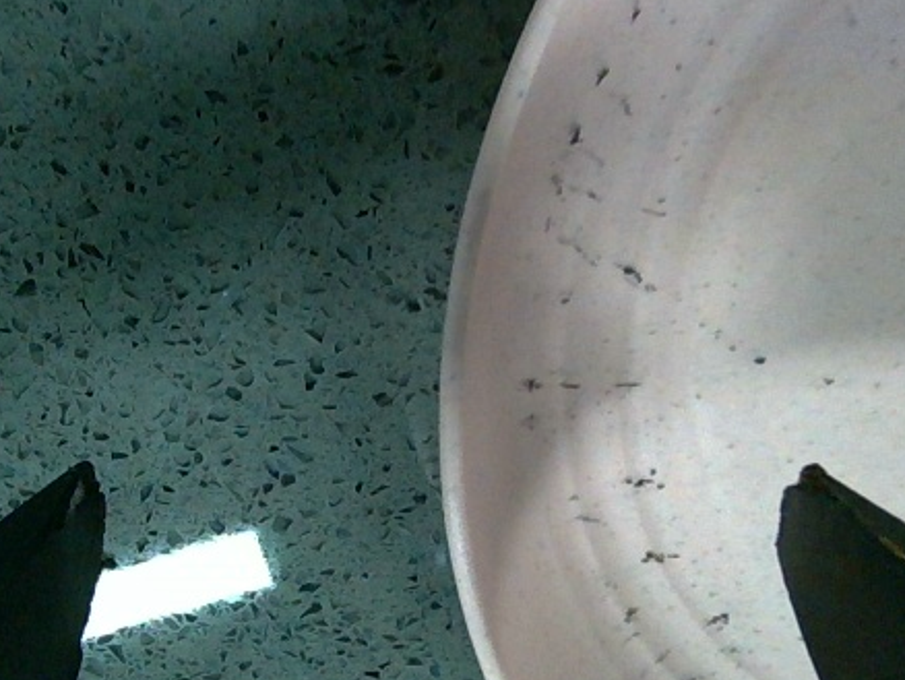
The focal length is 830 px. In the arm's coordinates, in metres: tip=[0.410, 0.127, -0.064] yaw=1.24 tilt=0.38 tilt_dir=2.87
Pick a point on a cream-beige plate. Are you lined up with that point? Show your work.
Cream-beige plate: at (742, 263)
Going straight down, the gripper lands at: (439, 495)
Gap right in the image ≈ 0.045 m
Gap up in the image ≈ 0.028 m
Image right, in the arm's axes = (cos(yaw), sin(yaw)) = (cos(1.24), sin(1.24)) = (0.325, 0.946)
Image up, in the arm's axes = (-sin(yaw), cos(yaw)) = (-0.946, 0.325)
Move = gap right × image right + gap up × image up = 0.045 × (0.325, 0.946) + 0.028 × (-0.946, 0.325) = (-0.012, 0.052) m
Goal = tip + move = (0.410, 0.127) + (-0.012, 0.052) = (0.398, 0.179) m
Distance to move = √((-0.012)² + 0.052²) = 0.053 m
Lined up (within 0.02 m)? 0.053 ≥ 0.02, so no
